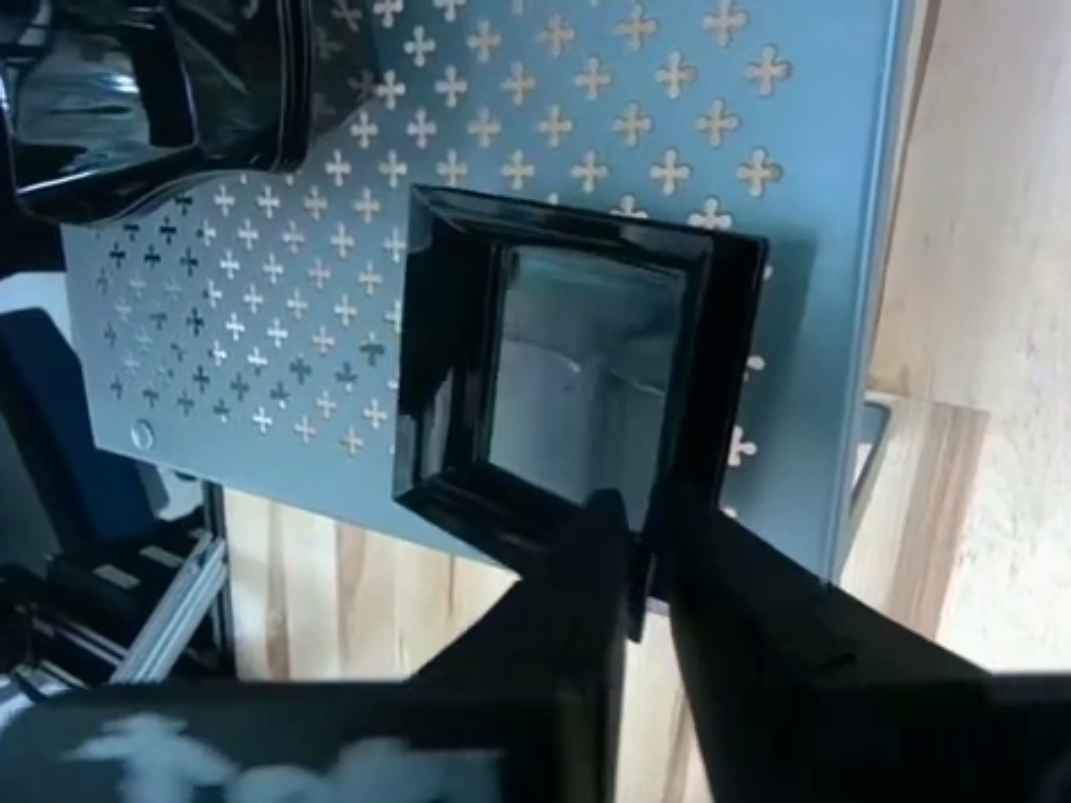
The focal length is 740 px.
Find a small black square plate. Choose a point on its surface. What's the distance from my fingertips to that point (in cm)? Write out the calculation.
Where the fingertips would meet: at (658, 529), depth ≈ 10.9 cm
Small black square plate: at (579, 325), depth ≈ 14.2 cm
Forward = object depth - fingertip depth = 14.2 - 10.9 = 3.3 cm
Right of the fingertips ≈ -1.2 cm
Down from the fingertips ≈ -3.3 cm
Total distance = sqrt(forward^2 + right^2 + down^2) = sqrt(3.3^2 + (-1.2)^2 + (-3.3)^2) = 4.8 cm
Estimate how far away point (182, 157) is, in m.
0.156
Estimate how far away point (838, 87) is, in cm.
11.5
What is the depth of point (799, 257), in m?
0.124
